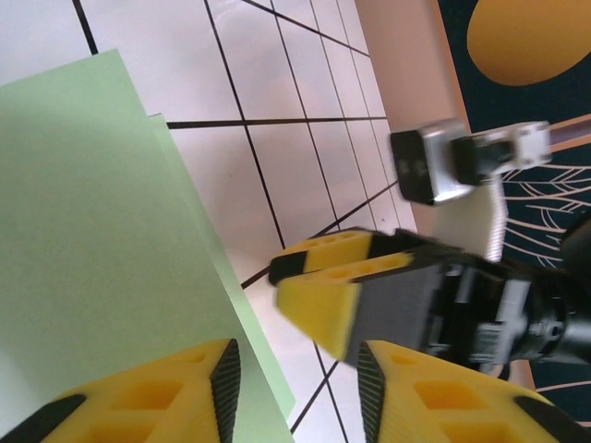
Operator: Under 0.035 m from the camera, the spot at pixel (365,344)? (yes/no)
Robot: no
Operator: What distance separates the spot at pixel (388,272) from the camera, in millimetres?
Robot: 153 mm
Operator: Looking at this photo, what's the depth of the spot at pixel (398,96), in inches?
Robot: 25.5 in
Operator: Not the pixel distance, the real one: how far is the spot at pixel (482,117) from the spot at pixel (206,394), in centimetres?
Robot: 66.7 cm
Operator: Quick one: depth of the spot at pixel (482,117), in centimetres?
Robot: 60.5 cm
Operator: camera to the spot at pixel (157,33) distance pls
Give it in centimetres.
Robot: 20.3 cm
